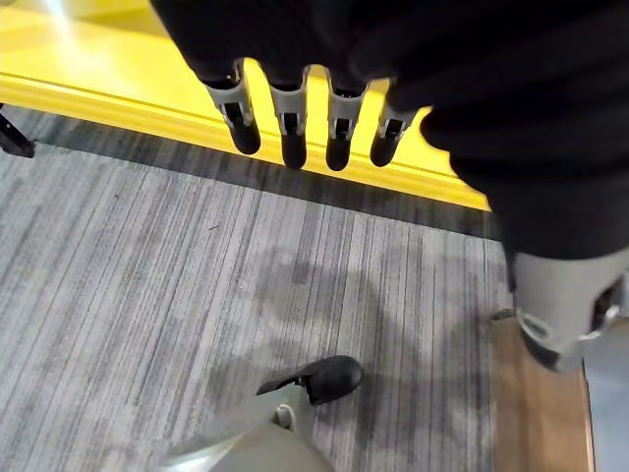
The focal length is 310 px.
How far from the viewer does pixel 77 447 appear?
45.4 cm

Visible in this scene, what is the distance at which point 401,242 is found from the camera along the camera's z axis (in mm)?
619

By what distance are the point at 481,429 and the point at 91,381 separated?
651 millimetres

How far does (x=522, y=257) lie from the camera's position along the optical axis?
77mm

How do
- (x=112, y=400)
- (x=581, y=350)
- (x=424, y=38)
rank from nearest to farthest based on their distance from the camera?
(x=424, y=38), (x=581, y=350), (x=112, y=400)

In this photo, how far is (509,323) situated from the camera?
0.556 metres

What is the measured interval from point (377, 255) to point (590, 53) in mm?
562

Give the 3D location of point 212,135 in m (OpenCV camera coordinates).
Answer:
(-0.140, -0.153, 0.394)

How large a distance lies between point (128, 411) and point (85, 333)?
5.69 inches

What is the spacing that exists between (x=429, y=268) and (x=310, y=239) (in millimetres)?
246

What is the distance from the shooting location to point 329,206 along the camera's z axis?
2.035ft

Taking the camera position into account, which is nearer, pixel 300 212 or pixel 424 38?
pixel 424 38

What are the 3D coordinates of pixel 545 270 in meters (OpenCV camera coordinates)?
(0.054, 0.004, 0.074)

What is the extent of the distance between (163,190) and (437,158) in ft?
1.609

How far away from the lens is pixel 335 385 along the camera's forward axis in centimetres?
50.0

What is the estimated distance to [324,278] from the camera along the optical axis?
575mm

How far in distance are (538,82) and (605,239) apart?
3.7 centimetres

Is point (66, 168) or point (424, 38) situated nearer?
point (424, 38)

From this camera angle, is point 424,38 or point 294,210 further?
point 294,210

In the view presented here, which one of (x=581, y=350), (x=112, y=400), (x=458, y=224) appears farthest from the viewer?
(x=458, y=224)

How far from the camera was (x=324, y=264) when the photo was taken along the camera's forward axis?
0.583 meters

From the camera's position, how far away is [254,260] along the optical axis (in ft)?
1.861

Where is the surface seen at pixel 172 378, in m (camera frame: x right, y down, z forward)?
(-0.241, 0.201, 0.496)
